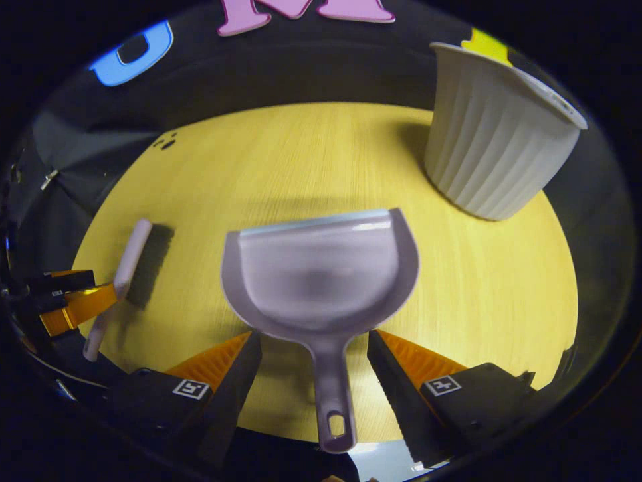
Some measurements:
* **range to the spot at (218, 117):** 36.4 centimeters.
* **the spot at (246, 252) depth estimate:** 18.7 centimeters.
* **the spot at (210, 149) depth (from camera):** 28.5 centimeters.
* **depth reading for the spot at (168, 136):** 35.7 centimeters.
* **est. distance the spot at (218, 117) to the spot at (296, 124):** 22.2 centimeters.
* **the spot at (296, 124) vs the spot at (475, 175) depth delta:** 13.3 centimeters.
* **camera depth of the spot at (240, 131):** 30.4 centimeters.
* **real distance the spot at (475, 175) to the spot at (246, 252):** 24.6 centimeters.
